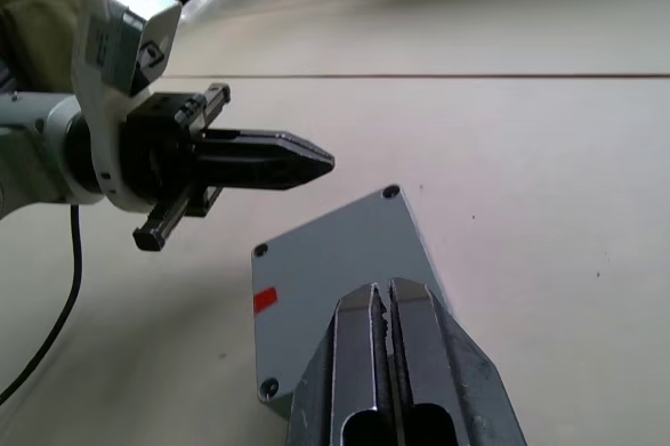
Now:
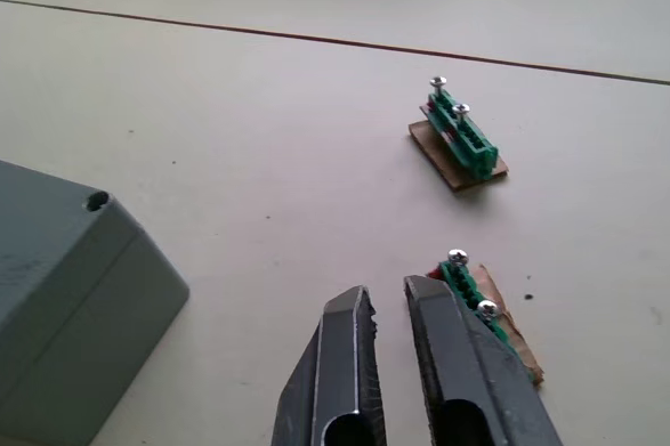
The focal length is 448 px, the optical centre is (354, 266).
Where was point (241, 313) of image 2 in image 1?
[603, 427]
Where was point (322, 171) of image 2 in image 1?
[650, 275]
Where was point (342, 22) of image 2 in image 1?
[622, 111]
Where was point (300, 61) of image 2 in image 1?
[588, 158]
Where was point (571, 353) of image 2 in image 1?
out of view
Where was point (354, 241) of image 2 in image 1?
out of view
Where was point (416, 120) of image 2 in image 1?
out of view
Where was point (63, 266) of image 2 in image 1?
hidden
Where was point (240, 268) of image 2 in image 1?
[589, 380]
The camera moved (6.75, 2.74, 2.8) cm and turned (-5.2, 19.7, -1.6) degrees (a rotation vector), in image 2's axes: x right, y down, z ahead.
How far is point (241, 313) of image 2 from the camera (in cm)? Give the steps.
In image 1: (603, 427)
Lens distortion: small
With the camera's turn undone = (603, 427) rotated by (5.2, -19.7, 1.6) degrees = (421, 371)
Parallax in x = 421 - 241 = 180 px
Pixels from centre = 421 - 354 = 67 px
Depth = (focal length × move right - pixels from centre × move ahead) / parallax = (448 × 6.75 - 67 × 2.8) / 180 = (3024 - 187.6) / 180 = 2836.4 / 180 = 15.8 cm
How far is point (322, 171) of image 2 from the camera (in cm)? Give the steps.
In image 1: (650, 275)
Lens distortion: small
With the camera's turn undone = (650, 275) rotated by (5.2, -19.7, 1.6) degrees = (464, 241)
Parallax in x = 464 - 322 = 142 px
Pixels from centre = 464 - 354 = 110 px
Depth = (focal length × move right - pixels from centre × move ahead) / parallax = (448 × 6.75 - 110 × 2.8) / 142 = (3024 - 308) / 142 = 2716 / 142 = 19.1 cm
